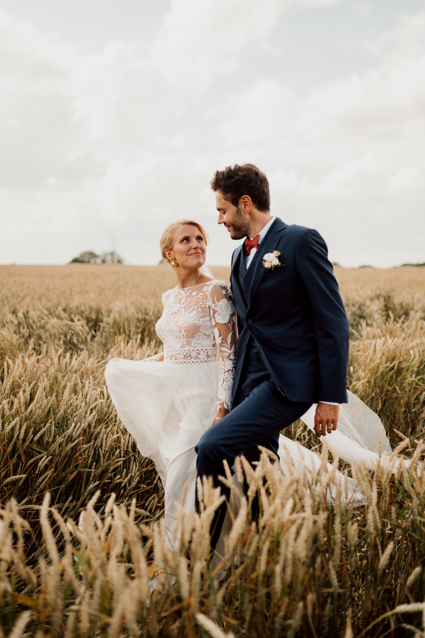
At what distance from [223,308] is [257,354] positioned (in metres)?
0.42

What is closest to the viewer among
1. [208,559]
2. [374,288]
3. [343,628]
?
[208,559]

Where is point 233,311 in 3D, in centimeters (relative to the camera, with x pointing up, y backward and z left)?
(5, -255, -13)

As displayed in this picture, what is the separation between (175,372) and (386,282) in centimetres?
1436

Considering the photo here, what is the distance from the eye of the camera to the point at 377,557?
1511mm

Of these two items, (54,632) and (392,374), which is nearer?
(54,632)

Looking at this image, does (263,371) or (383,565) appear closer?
(383,565)

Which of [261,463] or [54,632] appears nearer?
[54,632]

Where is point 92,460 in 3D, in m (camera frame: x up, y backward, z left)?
(-0.90, -2.63, 0.76)

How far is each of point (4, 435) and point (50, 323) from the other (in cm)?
370

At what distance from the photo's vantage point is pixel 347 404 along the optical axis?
3270mm

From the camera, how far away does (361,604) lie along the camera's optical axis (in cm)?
148

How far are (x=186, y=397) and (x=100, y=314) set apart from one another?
198 inches

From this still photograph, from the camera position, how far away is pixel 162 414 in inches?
102

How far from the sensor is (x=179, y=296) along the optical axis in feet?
9.09

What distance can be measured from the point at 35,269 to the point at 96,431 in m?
30.9

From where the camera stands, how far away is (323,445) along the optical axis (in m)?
1.51

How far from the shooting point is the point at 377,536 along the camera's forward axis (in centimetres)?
145

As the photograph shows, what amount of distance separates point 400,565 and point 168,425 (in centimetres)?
142

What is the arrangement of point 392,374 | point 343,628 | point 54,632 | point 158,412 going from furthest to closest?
point 392,374 → point 158,412 → point 343,628 → point 54,632

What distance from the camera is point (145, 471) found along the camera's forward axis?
2.84 m

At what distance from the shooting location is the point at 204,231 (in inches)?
114

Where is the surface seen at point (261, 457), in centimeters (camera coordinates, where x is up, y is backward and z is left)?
(-43, -128, -15)
